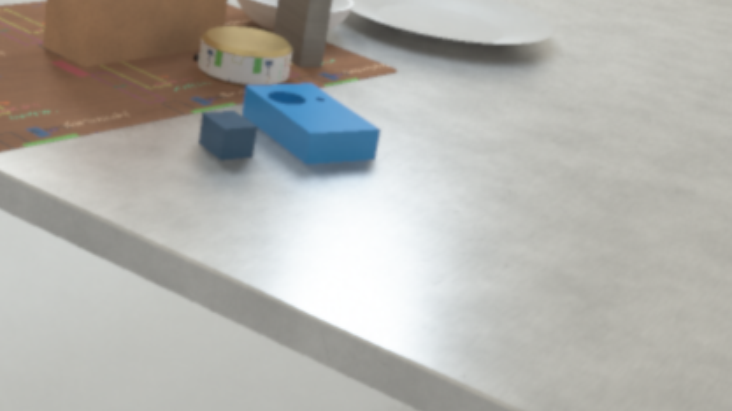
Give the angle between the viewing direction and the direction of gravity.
Around 68 deg

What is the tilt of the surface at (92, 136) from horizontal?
Around 1 deg

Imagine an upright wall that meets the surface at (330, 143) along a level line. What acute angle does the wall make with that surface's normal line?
Around 90 deg

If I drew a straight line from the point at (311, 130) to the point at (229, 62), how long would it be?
Around 0.181 meters

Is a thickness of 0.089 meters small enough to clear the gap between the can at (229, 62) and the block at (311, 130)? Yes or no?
No

